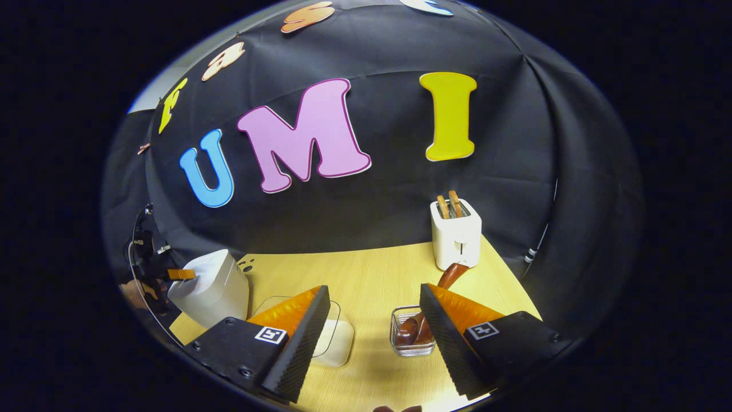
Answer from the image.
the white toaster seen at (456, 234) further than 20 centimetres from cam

Yes.

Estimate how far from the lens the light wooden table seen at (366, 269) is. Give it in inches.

23 inches.

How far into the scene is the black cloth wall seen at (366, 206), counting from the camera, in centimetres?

58 centimetres.

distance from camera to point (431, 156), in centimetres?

48 centimetres.

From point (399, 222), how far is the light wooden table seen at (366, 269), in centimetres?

21 centimetres.

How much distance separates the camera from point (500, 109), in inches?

14 inches.

